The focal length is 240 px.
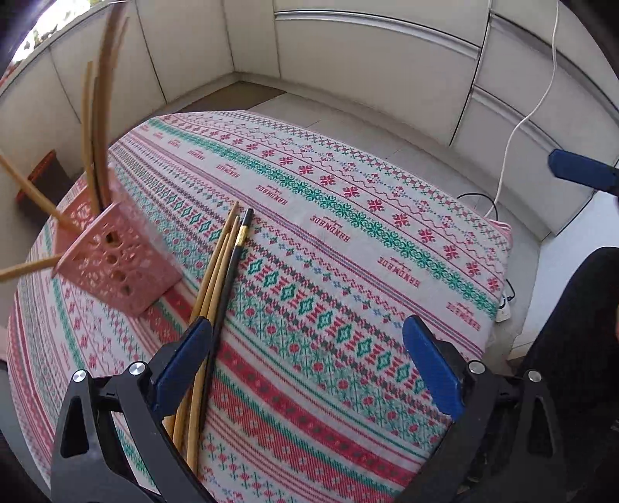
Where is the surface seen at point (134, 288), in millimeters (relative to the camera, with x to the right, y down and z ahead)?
(-142, 28, 154)

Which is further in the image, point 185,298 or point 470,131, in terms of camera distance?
point 470,131

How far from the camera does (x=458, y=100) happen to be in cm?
43.2

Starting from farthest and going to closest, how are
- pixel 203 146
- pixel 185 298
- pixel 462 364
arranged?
pixel 203 146 > pixel 185 298 > pixel 462 364

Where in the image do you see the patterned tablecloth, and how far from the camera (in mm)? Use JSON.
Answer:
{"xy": [348, 240], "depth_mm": 207}

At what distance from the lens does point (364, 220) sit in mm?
217

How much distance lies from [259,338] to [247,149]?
229 millimetres

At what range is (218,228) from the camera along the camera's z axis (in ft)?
0.717

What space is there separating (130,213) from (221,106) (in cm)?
103.9

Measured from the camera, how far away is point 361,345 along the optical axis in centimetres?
16.2

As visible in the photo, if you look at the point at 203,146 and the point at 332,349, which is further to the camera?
the point at 203,146

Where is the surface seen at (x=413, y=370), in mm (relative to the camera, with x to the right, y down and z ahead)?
(77, 87, 150)

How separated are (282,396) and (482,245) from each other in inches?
9.08

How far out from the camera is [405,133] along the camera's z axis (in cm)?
67.3

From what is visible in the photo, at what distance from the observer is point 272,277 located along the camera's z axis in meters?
0.191

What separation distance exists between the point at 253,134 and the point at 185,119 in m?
0.186

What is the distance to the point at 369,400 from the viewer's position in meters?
0.141

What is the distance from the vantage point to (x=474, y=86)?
36.9 centimetres
